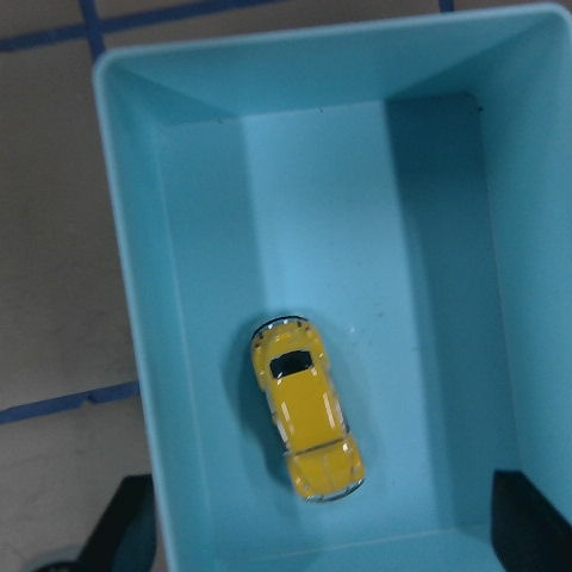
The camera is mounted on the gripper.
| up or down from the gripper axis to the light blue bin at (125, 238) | up |
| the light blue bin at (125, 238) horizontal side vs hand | left |
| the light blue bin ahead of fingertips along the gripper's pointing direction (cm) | 11.6 |
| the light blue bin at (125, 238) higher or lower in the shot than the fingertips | higher |
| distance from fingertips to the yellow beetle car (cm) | 17.6 |
